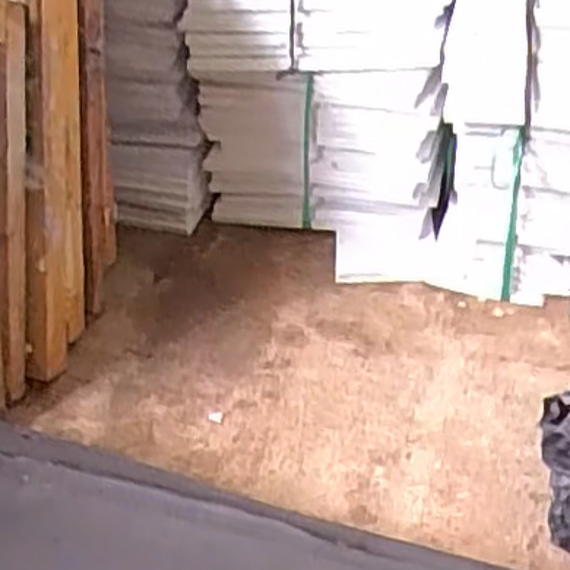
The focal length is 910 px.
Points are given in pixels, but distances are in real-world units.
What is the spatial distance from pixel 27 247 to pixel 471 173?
0.44m

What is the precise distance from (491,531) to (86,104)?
56.7cm

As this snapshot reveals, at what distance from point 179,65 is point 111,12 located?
87 millimetres

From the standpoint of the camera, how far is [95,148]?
0.97 meters

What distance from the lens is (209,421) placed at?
0.88 m

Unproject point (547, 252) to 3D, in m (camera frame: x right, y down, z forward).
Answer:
(0.269, -0.033, 0.940)

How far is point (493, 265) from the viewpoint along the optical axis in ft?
3.18

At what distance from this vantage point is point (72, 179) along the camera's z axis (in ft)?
2.98

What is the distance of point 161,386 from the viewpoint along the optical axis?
913 millimetres

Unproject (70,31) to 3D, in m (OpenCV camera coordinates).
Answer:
(-0.199, -0.234, 0.859)

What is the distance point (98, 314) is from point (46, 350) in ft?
0.25

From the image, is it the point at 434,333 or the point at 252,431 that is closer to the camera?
the point at 252,431

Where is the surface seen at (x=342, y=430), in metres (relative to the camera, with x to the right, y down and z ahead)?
(0.056, 0.141, 0.865)

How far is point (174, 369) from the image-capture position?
3.060ft

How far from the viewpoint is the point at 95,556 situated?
0.70 m

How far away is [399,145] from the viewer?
3.239ft

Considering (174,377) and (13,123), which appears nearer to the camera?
(13,123)

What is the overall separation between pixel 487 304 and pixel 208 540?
0.42 metres

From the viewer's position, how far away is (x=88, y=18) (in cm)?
88.7

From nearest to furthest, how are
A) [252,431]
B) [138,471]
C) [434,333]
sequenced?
[138,471] < [252,431] < [434,333]

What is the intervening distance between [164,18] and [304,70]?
0.509 ft

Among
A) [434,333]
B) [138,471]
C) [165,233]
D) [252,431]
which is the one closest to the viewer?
[138,471]

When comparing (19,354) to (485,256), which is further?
(485,256)
